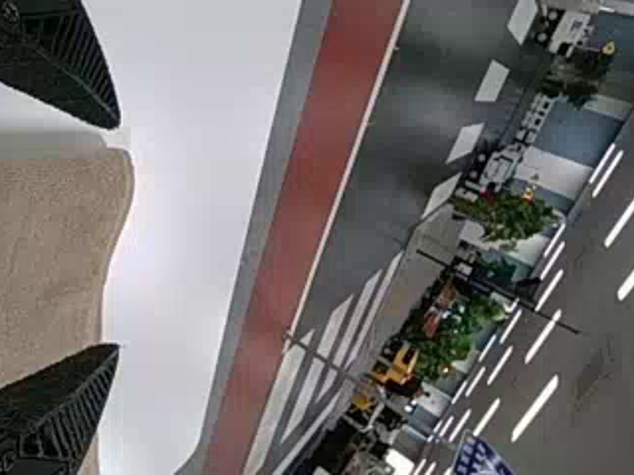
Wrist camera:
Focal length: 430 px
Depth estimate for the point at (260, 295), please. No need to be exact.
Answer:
279 centimetres
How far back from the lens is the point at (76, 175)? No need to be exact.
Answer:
30 centimetres
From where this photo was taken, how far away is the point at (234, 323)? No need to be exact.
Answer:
265 centimetres
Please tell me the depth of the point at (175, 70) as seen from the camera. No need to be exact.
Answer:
35 centimetres
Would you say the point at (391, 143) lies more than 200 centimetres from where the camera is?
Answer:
yes
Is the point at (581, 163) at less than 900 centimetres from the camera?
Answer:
no
